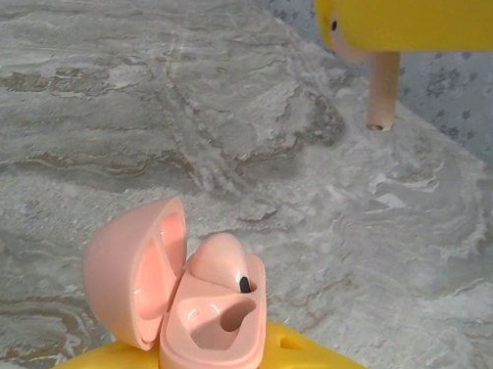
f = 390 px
> A lid slides in horizontally and hides the lid located at <134, 259> only after hiding the salmon-pink earbud located at <218, 262>. From which side of the image does it enter: left or right?
Right.
> Would a person facing the camera need to reach to their left to get the lid located at <134, 259>?
No.
